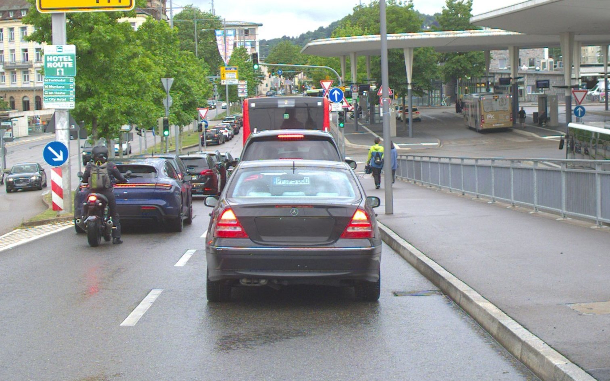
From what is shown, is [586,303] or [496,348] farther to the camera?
[586,303]

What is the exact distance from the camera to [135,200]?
24.7 meters

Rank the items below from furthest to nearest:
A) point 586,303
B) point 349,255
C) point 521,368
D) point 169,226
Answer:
point 169,226 → point 349,255 → point 586,303 → point 521,368

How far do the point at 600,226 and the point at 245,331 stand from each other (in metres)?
10.8

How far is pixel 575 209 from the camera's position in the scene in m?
23.1

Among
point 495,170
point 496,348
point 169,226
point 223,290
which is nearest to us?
point 496,348

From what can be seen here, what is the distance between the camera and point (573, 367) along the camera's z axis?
861 centimetres

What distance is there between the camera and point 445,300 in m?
13.5

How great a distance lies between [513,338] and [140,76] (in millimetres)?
43231

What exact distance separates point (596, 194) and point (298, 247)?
394 inches

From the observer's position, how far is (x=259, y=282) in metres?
12.8

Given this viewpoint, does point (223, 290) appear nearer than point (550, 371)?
No

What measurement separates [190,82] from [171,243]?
5064cm

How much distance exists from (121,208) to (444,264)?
750cm

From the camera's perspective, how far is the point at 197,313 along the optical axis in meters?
12.5

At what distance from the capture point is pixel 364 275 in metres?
12.7

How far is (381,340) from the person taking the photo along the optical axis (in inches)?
433

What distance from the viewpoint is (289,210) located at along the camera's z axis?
41.4 ft

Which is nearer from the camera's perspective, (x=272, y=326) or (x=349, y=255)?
(x=272, y=326)

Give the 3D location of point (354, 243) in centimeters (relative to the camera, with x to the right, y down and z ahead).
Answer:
(46, 48, 1267)

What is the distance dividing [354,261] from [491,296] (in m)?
1.29

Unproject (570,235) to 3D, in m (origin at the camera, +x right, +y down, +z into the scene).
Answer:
(3.76, 0.62, 19.59)

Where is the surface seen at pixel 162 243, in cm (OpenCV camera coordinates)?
(-228, 85, 2211)
